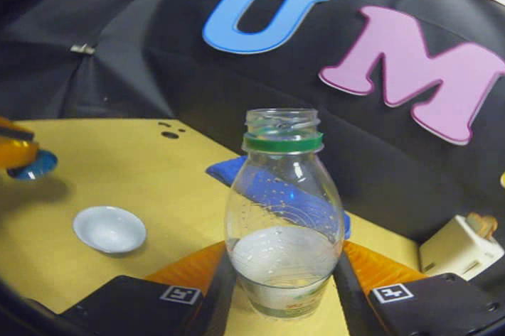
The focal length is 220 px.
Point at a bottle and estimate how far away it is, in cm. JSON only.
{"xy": [286, 214], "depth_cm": 9.7}
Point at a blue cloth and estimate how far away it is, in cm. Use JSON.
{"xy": [222, 171], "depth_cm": 45.9}
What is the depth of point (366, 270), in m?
0.098
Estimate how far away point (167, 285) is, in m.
0.073
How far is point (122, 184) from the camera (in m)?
0.277
